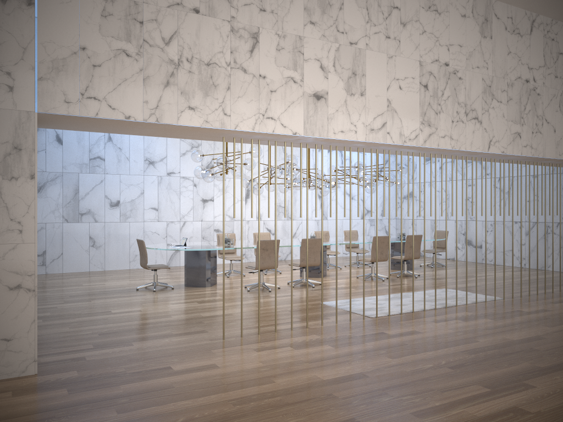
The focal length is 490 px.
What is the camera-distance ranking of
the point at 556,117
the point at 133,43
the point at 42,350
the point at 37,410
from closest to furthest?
the point at 37,410 → the point at 133,43 → the point at 42,350 → the point at 556,117

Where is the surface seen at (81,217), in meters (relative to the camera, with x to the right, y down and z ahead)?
(-5.05, 0.16, 12.30)

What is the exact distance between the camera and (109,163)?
497 inches

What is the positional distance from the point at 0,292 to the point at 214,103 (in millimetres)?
2888

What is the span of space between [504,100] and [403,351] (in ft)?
16.2

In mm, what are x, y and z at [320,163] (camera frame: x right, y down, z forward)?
(1284, -1553, 15920)

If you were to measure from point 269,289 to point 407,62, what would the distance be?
4797 millimetres

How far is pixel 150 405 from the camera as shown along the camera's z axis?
390 cm

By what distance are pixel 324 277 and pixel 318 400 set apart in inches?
288

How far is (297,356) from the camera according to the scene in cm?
520

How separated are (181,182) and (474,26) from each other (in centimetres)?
855

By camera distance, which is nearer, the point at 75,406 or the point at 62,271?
the point at 75,406

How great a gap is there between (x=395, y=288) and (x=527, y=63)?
473 cm

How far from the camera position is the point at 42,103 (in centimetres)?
467

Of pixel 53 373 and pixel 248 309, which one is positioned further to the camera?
pixel 248 309

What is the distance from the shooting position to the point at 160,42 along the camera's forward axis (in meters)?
5.23

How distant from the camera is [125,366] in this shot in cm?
486

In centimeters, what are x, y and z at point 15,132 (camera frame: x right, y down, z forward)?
(-248, -73, 455)

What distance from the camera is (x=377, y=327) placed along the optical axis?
21.3 ft

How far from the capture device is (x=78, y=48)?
4.83m

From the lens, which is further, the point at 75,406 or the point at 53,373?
the point at 53,373

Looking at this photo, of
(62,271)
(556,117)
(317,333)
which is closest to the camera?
(317,333)

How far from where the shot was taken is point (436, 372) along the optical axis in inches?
185
